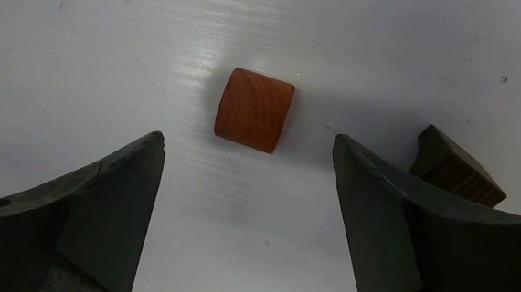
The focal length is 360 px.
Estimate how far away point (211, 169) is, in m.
0.19
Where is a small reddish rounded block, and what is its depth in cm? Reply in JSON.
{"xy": [256, 100], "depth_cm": 16.1}
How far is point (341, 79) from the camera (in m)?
0.16
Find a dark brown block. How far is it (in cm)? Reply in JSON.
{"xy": [442, 164], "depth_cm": 14.1}
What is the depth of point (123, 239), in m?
0.11
